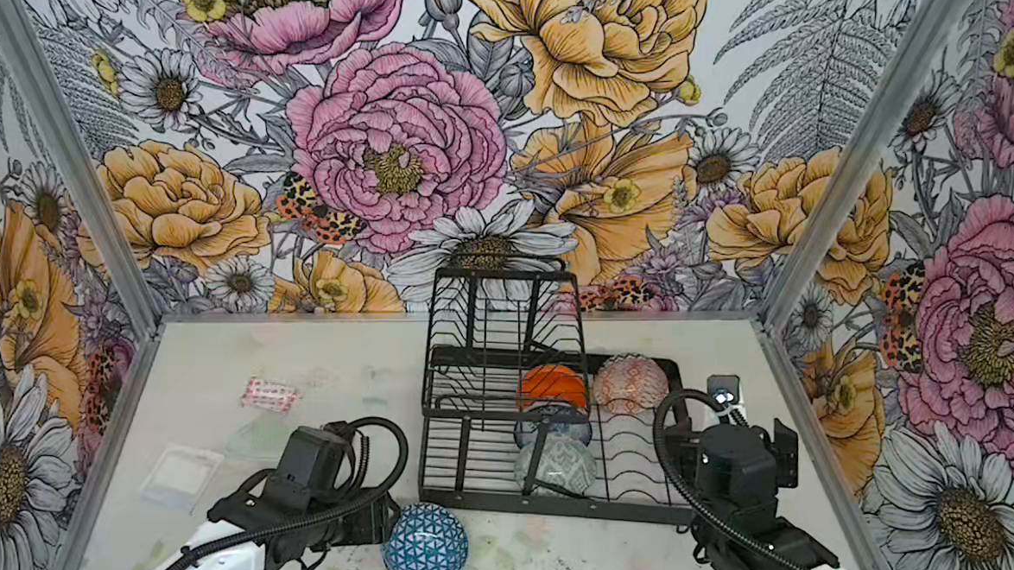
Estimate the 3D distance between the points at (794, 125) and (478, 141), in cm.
47.8
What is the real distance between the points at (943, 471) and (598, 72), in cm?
71.6
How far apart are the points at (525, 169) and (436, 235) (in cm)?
18.9
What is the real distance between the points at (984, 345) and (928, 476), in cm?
19.8
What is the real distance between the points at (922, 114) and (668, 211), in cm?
35.3
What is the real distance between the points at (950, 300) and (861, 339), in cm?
19.0
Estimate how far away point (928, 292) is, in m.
0.89
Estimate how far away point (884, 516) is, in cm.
98.7
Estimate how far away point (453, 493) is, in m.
0.93
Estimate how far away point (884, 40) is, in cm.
89.5
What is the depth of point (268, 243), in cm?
115.8
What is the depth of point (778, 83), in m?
0.94
